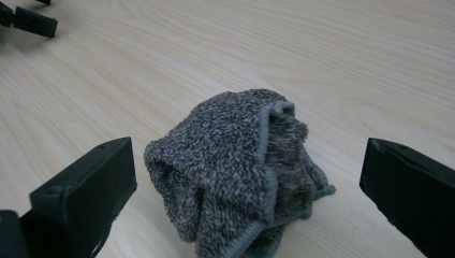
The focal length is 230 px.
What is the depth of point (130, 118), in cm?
21.8
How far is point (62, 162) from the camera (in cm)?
19.6
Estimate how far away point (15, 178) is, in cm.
19.1
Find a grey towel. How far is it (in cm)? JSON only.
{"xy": [239, 180], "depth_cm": 10.3}
